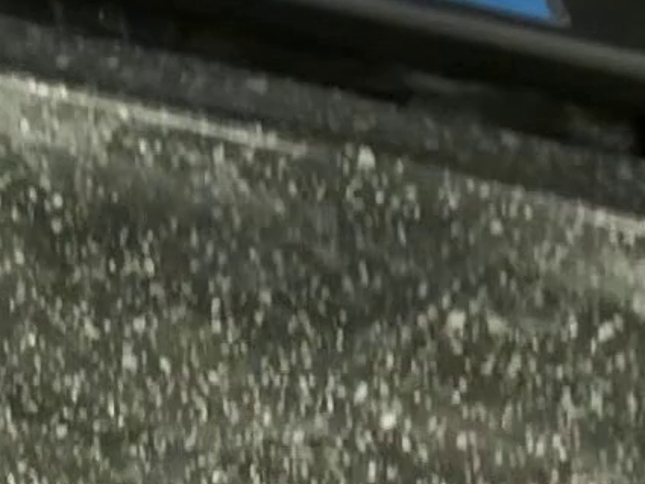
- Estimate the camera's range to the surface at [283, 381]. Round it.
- 27cm.
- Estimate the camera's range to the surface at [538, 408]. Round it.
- 27cm.
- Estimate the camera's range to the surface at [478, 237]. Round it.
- 25cm.
